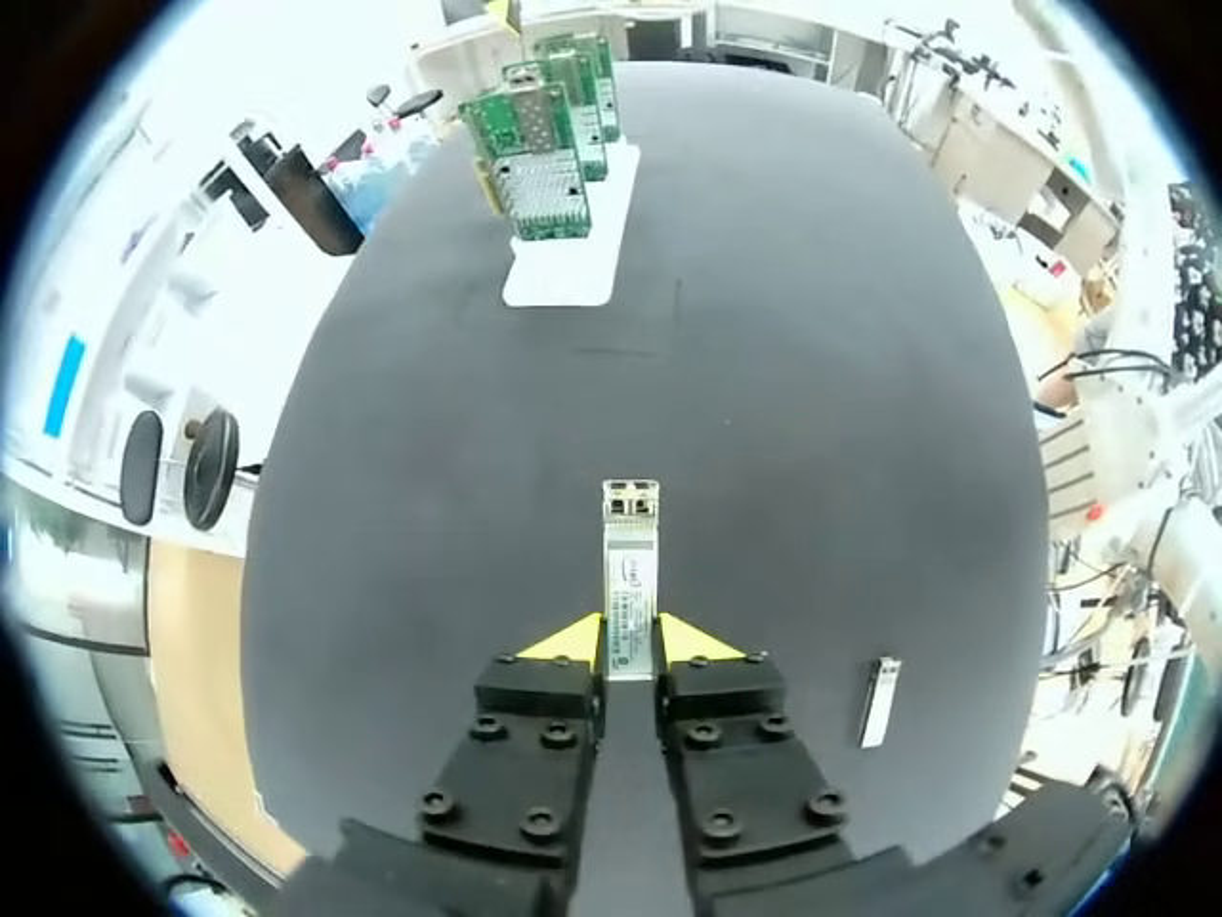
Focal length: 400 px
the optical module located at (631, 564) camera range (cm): 10
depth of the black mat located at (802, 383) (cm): 24
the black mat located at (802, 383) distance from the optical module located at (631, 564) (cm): 19
